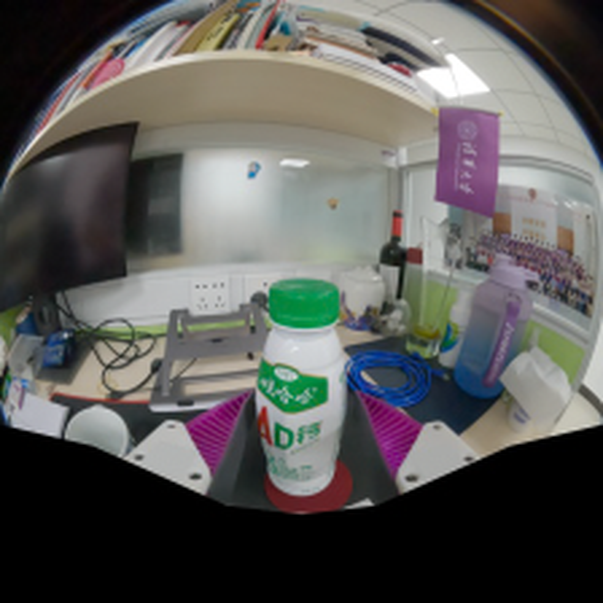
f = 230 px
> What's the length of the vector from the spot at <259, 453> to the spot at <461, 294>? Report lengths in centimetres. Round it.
40
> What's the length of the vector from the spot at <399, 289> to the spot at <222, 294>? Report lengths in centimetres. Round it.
42
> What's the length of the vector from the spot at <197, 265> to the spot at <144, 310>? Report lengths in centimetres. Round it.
16
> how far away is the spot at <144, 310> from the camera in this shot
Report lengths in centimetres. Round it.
43
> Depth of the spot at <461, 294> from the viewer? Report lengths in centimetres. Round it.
35
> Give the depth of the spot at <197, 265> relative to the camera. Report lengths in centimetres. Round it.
47
